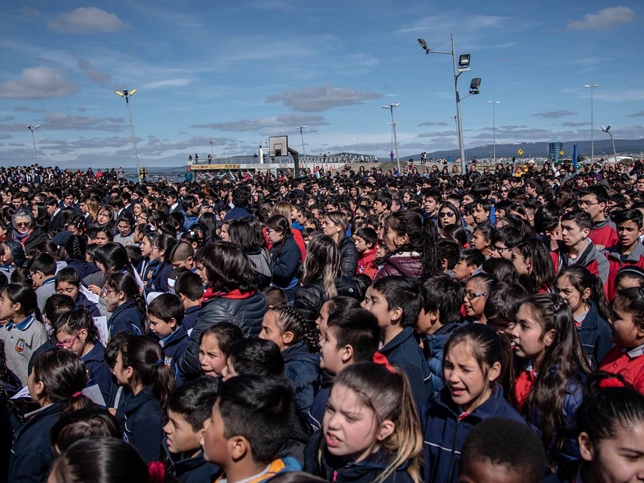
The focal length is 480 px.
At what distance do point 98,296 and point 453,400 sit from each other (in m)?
5.12

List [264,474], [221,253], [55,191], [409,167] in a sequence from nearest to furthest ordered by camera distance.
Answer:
1. [264,474]
2. [221,253]
3. [55,191]
4. [409,167]

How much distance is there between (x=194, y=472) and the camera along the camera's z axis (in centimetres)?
286

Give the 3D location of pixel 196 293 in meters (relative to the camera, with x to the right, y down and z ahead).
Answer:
(-1.31, 0.54, 5.04)

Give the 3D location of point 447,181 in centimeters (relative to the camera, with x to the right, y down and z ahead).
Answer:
(517, -248, 1960)

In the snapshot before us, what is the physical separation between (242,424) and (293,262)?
410cm

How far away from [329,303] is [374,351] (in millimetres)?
646

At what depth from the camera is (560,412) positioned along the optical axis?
9.88 ft

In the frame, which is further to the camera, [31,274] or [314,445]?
[31,274]

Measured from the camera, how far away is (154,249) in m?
7.67

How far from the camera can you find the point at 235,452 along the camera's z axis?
2.33m

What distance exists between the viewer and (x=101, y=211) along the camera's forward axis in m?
9.50

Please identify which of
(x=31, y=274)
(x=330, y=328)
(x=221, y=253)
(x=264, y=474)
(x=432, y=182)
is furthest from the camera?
(x=432, y=182)

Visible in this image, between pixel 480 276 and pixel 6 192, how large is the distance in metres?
16.2

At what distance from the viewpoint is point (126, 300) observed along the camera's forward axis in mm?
5348

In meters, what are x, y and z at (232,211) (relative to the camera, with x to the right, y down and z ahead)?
(-1.96, -0.66, 10.48)

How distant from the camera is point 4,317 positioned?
4.67 metres

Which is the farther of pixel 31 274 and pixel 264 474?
pixel 31 274

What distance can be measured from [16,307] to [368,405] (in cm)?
386

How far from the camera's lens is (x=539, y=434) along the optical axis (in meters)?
3.06

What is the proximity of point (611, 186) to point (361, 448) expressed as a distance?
1558 cm

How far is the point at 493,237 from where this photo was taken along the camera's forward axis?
6.69m

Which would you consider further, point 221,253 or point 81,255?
point 81,255
